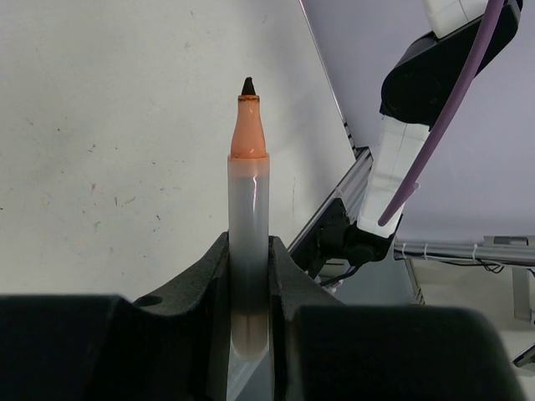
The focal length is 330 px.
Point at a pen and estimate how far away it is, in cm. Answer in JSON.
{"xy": [247, 166], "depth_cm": 10.6}
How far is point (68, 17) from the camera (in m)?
0.32
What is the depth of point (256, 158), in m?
0.11
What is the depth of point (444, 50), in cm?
28.3
